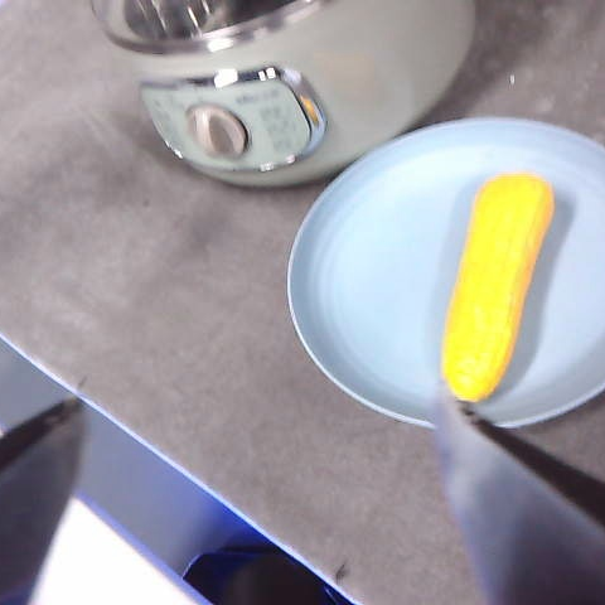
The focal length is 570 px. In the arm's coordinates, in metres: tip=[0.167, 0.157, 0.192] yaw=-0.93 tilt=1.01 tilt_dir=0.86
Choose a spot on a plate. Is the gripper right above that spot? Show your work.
Plate: pixel (367, 279)
Spot straight below the gripper: (383, 555)
Error right in the image ≈ 0.011 m (as if seen from straight overhead; perspective puts the point's pixel left of the landing spot)
Error up in the image ≈ 0.157 m
Image right, in the arm's axes = (cos(yaw), sin(yaw)) = (cos(-0.93), sin(-0.93)) = (0.598, -0.802)
Image up, in the arm's axes = (-sin(yaw), cos(yaw)) = (0.802, 0.598)
Move = error right * image right + error up * image up = 0.011 * (0.598, -0.802) + 0.157 * (0.802, 0.598) = (0.132, 0.085) m
New position = tip + move = (0.167, 0.157) + (0.132, 0.085) = (0.299, 0.242) m
Distance to move = sqrt(0.132^2 + 0.085^2) = 0.157 m
Lined up (within 0.02 m)? 0.157 >= 0.02, so no
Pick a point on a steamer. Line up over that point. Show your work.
Steamer: pixel (354, 64)
Spot straight below the gripper: (383, 555)
Error right in the image ≈ 0.028 m (as if seen from straight overhead; perspective puts the point's pixel left of the landing spot)
Error up in the image ≈ 0.240 m
Image right, in the arm's axes = (cos(yaw), sin(yaw)) = (cos(-0.93), sin(-0.93)) = (0.598, -0.802)
Image up, in the arm's axes = (-sin(yaw), cos(yaw)) = (0.802, 0.598)
Move = error right * image right + error up * image up = 0.028 * (0.598, -0.802) + 0.240 * (0.802, 0.598) = (0.209, 0.121) m
New position = tip + move = (0.167, 0.157) + (0.209, 0.121) = (0.376, 0.278) m
Distance to move = sqrt(0.209^2 + 0.121^2) = 0.241 m
Lined up before the move (within 0.02 m)? 0.241 >= 0.02, so no
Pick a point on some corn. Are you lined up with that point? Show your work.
Corn: pixel (499, 284)
Spot straight below the gripper: (383, 555)
Error right in the image ≈ 0.078 m
Error up in the image ≈ 0.114 m
Image right, in the arm's axes = (cos(yaw), sin(yaw)) = (cos(-0.93), sin(-0.93)) = (0.598, -0.802)
Image up, in the arm's axes = (-sin(yaw), cos(yaw)) = (0.802, 0.598)
Move = error right * image right + error up * image up = 0.078 * (0.598, -0.802) + 0.114 * (0.802, 0.598) = (0.138, 0.006) m
New position = tip + move = (0.167, 0.157) + (0.138, 0.006) = (0.305, 0.163) m
Distance to move = sqrt(0.138^2 + 0.006^2) = 0.138 m
Lined up (within 0.02 m)? 0.138 >= 0.02, so no
